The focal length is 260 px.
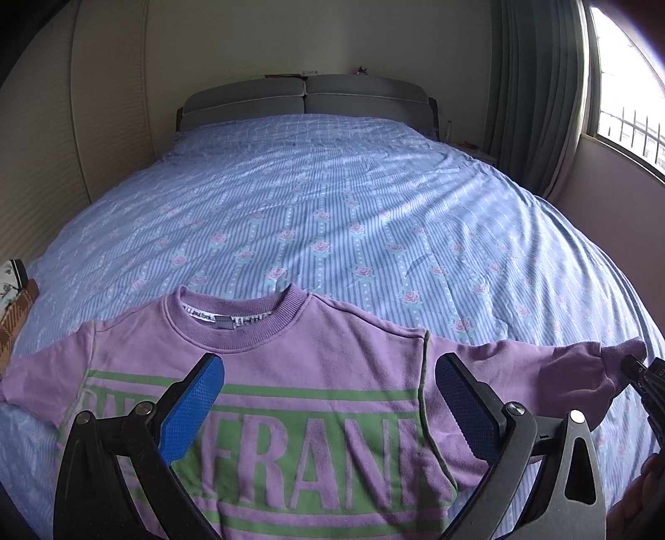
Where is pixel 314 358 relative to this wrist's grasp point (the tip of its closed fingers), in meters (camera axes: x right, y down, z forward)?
(-0.012, 0.031, 0.084)

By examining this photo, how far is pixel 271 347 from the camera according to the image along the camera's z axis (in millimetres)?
220

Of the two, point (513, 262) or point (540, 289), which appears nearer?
point (540, 289)

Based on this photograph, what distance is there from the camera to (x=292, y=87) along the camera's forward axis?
4.381 feet

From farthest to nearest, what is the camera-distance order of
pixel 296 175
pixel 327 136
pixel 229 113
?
1. pixel 229 113
2. pixel 327 136
3. pixel 296 175

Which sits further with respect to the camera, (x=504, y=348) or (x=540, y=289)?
(x=540, y=289)

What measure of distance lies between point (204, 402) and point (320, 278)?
0.21 m

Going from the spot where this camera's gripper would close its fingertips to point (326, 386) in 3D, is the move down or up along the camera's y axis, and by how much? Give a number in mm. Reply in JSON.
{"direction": "down", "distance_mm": 50}

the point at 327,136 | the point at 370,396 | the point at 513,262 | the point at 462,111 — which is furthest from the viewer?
the point at 462,111

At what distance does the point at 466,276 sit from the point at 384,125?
3.918 ft

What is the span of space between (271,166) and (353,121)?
85.5 centimetres

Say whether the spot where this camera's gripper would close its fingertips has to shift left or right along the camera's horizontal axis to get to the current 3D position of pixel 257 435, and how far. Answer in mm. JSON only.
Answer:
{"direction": "left", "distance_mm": 54}

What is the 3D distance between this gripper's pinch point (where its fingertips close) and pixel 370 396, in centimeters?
8.9

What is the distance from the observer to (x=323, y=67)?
4.568ft

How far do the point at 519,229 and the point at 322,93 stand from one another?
5.054ft

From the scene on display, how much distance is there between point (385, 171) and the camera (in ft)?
2.02

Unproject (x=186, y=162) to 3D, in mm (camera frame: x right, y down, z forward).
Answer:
(-581, -492, 848)

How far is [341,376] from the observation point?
0.663 feet

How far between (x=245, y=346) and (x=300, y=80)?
72.16 inches

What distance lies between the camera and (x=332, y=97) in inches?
53.07

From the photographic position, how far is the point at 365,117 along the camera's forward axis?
125.9 cm

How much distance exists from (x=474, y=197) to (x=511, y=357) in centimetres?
46.1

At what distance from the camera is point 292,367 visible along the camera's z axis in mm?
207

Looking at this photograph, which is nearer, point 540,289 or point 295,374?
point 295,374

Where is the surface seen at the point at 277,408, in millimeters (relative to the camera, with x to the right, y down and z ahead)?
(-40, 99, 181)

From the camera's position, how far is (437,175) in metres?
0.64

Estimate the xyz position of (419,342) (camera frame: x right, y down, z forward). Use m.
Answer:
(0.086, 0.057, 0.226)
